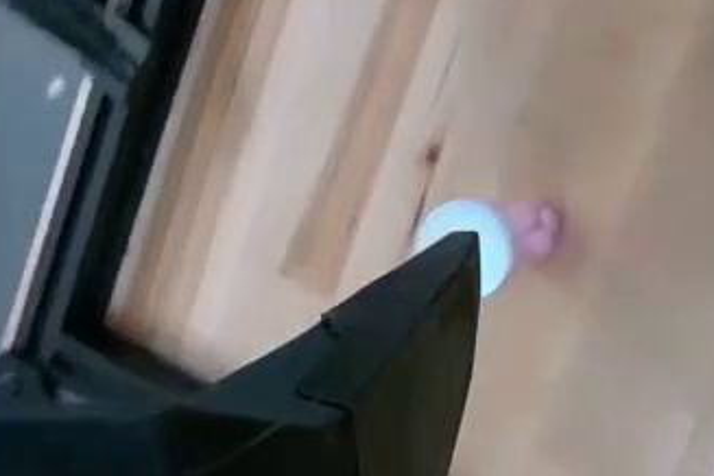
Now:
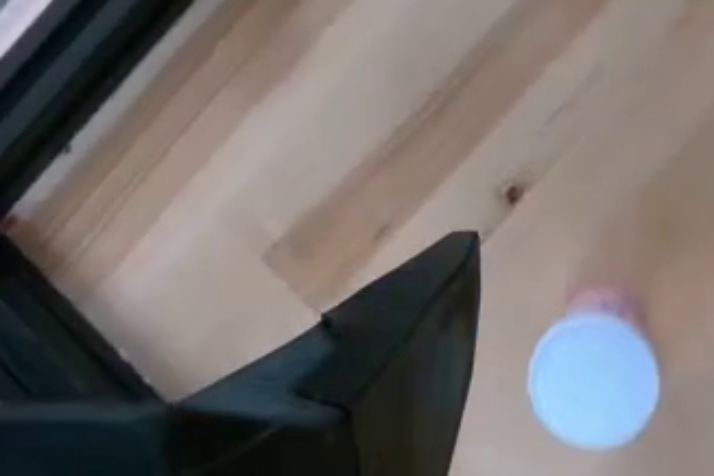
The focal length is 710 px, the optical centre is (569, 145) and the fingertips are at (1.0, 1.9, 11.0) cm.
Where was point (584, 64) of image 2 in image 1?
[446, 36]
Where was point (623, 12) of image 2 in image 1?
out of view
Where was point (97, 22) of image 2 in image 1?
[105, 150]
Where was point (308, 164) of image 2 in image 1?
[286, 191]
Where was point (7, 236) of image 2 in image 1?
[112, 327]
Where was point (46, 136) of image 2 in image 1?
[106, 247]
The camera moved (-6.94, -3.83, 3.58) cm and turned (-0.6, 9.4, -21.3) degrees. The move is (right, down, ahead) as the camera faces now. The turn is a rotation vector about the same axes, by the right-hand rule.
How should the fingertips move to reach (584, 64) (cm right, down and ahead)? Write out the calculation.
Same point in image 1: (446, 36)
Lens distortion: small
Corrected for the turn = (446, 36) rotated by (0.6, -9.4, 21.3) degrees = (376, -36)
Shift in x = 376 - 584 = -208 px
Pixels from centre = 376 - 569 = -193 px
Depth = (focal length · move right - pixels from centre · move ahead) / shift = (710 · (-6.94) - (-193) · 3.58) / (-208) = (-4927.4 - (-690.94)) / (-208) = -4236.46 / (-208) = 20.4 cm
Right of the camera = (x - centre x) · depth / focal length = (584 - 569) · 20.4 / 710 = 0.4 cm
Down from the camera = (y - centre y) · depth / focal length = (64 - 145) · 20.4 / 710 = -2.3 cm
Offset = (right, down, depth) - fingertips = (0.4, -2.3, 20.4) - (1.0, 1.9, 11.0) = (-0.6, -4.2, 9.4) cm
If I closed now, would that point be between the fingertips? no
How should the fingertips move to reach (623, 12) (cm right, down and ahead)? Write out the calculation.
Same point in image 1: out of view, so can't triangulate
Depth ≈ 20.4 cm
Right of the camera = (x - centre x) · depth / focal length = (623 - 569) · 20.4 / 710 = 1.6 cm
Down from the camera = (y - centre y) · depth / focal length = (12 - 145) · 20.4 / 710 = -3.8 cm
Offset = (right, down, depth) - fingertips = (1.6, -3.8, 20.4) - (1.0, 1.9, 11.0) = (0.6, -5.7, 9.4) cm
If I closed now, would that point be between the fingertips? no
